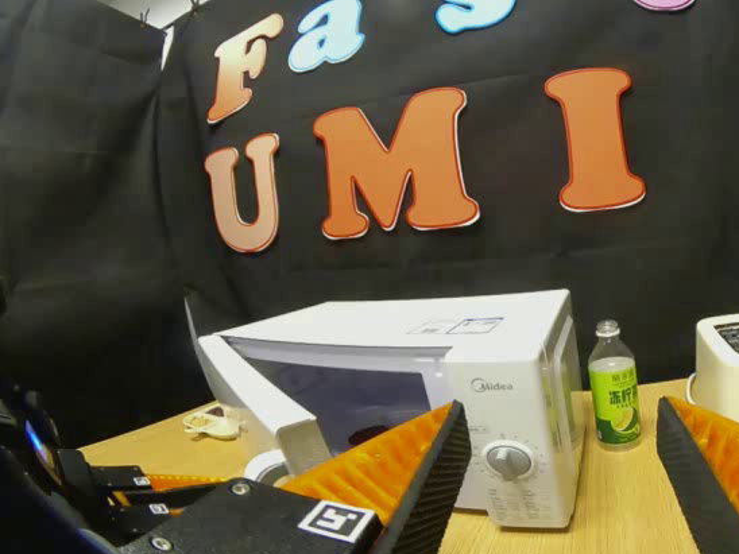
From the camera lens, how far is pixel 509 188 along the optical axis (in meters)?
0.69

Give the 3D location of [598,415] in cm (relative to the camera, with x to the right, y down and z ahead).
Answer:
(26.7, 21.2, 46.8)

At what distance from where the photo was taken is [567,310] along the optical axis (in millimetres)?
459

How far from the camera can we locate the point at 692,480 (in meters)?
0.09

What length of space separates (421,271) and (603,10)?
65.3 cm

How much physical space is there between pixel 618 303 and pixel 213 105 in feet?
3.58

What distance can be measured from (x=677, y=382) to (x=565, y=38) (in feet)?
2.41

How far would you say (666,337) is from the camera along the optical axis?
59.4 centimetres

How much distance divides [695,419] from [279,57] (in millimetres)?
1079

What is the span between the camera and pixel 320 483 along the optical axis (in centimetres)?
11.2

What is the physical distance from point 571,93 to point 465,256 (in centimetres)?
37.6

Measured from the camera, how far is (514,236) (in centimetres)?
69.5

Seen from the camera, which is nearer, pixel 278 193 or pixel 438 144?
pixel 438 144

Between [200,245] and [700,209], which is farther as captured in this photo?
[200,245]

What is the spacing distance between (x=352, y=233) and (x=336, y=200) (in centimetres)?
8.4

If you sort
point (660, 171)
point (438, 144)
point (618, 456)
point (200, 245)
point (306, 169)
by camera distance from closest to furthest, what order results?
1. point (618, 456)
2. point (660, 171)
3. point (438, 144)
4. point (306, 169)
5. point (200, 245)

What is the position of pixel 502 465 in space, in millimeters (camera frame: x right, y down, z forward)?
(90, 179, 315)

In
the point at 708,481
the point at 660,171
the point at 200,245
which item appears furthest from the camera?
the point at 200,245

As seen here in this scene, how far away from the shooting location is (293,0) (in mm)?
892

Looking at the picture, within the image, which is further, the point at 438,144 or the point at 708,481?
the point at 438,144

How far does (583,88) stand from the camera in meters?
0.59

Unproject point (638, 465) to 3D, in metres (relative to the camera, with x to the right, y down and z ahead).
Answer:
(0.285, 0.277, 0.403)

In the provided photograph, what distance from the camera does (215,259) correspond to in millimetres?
1108
